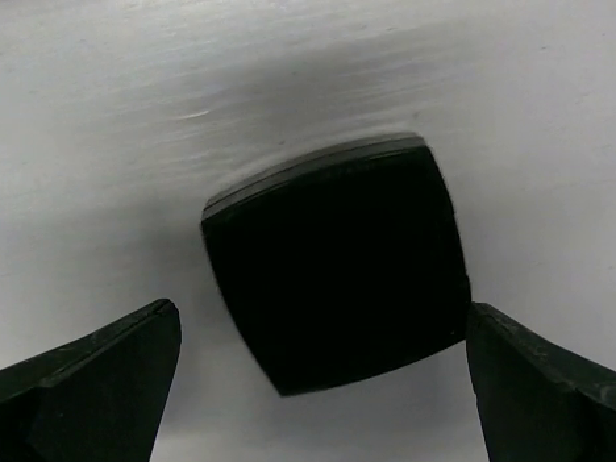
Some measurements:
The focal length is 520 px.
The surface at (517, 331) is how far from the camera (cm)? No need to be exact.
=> 11 centimetres.
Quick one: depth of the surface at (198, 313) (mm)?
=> 164 millimetres.
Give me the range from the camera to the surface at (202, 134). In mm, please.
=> 143 millimetres.
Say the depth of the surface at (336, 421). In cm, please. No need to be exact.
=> 18 centimetres.
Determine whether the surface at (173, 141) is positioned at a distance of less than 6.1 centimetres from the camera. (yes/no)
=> No.
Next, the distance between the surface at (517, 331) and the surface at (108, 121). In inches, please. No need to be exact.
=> 5 inches.
